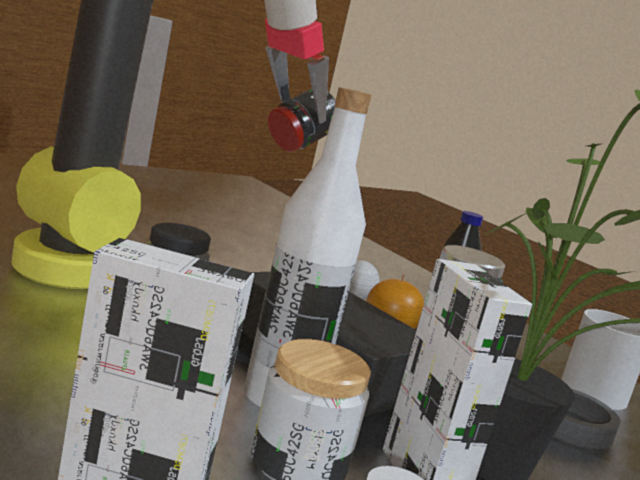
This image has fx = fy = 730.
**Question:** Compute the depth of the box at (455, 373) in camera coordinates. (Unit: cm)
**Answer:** roughly 56.0cm

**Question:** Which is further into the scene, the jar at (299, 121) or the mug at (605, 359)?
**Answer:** the jar

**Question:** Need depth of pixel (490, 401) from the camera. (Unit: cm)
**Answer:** roughly 56.1cm

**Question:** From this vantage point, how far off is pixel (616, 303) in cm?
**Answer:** roughly 459.4cm

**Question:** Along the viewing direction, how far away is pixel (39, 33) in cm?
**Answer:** roughly 386.7cm

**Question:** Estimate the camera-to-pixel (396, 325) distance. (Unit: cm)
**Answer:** roughly 79.4cm

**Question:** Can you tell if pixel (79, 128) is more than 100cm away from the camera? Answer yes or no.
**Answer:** no

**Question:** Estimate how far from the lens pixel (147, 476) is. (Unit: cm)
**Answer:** roughly 48.2cm

